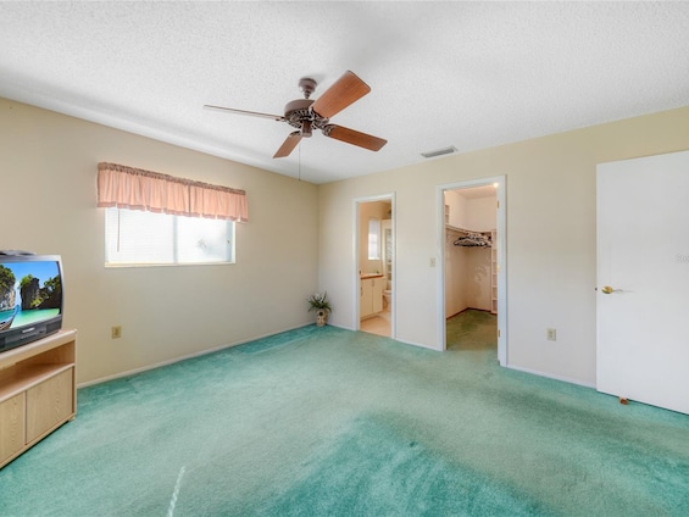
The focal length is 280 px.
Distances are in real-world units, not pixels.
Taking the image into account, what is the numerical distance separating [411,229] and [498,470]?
290cm

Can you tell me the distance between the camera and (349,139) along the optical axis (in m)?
2.36

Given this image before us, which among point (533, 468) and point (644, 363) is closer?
point (533, 468)

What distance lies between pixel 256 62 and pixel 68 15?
993mm

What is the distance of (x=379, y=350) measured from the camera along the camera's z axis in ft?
12.5

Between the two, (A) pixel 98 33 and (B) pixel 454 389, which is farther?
(B) pixel 454 389

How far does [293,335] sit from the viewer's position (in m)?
4.36

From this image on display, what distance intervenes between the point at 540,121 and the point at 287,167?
120 inches

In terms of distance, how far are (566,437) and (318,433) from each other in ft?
5.70

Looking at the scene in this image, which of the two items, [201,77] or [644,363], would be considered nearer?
[201,77]

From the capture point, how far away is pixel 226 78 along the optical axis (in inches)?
79.7

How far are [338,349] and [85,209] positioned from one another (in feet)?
10.4

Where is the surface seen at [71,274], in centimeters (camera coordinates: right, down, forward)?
(-254, 15, 248)

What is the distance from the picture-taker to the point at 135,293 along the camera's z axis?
2.91m

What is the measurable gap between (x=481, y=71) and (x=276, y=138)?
1998 mm

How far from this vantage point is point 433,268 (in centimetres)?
392

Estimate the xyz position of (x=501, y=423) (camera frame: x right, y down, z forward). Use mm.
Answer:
(1176, 1247, 2216)

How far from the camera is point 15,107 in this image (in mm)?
2211

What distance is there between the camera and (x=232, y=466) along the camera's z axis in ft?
5.52

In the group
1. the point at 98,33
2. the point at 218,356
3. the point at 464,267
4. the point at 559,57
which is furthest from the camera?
the point at 464,267

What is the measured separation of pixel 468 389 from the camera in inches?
109

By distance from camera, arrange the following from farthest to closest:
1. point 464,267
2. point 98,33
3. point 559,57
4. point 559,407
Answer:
1. point 464,267
2. point 559,407
3. point 559,57
4. point 98,33

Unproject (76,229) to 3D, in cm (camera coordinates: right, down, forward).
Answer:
(-253, -27, 252)
